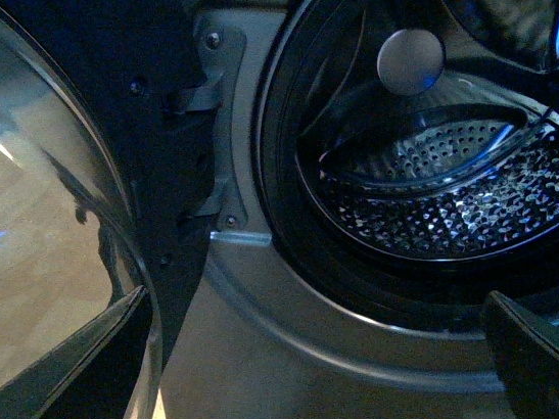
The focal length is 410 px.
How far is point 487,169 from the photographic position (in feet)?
2.236

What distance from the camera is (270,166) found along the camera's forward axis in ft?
1.100

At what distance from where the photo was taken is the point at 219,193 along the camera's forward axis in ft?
1.107

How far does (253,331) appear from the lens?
0.422 meters

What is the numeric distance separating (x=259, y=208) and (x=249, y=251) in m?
0.044

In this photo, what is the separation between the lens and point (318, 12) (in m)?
0.274

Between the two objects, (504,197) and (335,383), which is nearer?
(335,383)

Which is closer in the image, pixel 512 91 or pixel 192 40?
pixel 192 40

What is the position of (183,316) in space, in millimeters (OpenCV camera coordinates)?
(-81, 90, 340)

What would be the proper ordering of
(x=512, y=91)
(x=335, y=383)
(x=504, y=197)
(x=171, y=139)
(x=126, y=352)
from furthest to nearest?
(x=512, y=91) → (x=504, y=197) → (x=335, y=383) → (x=171, y=139) → (x=126, y=352)

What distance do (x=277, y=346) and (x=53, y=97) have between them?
338mm

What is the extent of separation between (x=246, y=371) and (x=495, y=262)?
1.034 ft

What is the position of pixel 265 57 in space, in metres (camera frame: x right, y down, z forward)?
(-0.010, -0.108, 0.293)

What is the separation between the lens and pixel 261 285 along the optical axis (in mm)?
395

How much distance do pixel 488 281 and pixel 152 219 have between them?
0.370 metres

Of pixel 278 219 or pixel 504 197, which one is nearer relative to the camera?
pixel 278 219

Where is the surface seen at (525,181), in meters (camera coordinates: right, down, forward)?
(0.356, -0.040, 0.590)

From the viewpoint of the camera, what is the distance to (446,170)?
2.362 feet

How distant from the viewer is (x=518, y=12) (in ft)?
2.124

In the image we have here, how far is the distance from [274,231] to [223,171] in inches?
2.91

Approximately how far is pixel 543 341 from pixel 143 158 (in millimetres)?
215

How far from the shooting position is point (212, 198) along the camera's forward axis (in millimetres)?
332

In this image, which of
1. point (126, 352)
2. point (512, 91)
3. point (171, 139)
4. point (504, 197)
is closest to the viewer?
point (126, 352)
